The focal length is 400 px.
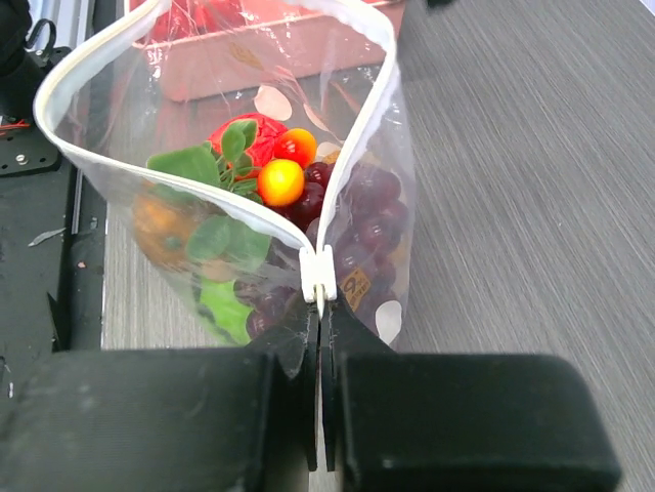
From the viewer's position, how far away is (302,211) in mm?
205

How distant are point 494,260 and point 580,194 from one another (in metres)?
0.122

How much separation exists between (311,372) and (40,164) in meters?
0.481

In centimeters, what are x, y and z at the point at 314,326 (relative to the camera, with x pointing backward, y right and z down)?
(-10.1, -0.4, 2.0)

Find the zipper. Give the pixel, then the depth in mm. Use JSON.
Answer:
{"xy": [318, 275], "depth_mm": 120}

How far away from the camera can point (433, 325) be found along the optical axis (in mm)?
344

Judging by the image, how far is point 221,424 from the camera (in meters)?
0.031

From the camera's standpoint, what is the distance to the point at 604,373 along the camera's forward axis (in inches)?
12.62

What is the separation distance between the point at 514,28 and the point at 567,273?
13.49 inches

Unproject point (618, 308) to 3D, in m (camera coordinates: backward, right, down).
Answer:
(-0.344, 0.251, 0.054)

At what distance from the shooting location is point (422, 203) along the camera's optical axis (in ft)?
1.311

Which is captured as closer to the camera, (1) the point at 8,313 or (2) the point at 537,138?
(1) the point at 8,313

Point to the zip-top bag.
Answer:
[387,256]

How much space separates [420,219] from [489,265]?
0.253ft

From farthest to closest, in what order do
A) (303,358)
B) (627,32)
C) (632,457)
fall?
(627,32)
(632,457)
(303,358)

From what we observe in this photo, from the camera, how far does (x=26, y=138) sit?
44.1 centimetres

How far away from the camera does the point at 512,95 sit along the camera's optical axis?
46.1 cm

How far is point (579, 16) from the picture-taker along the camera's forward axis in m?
0.518

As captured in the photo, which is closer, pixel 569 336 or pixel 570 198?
pixel 569 336
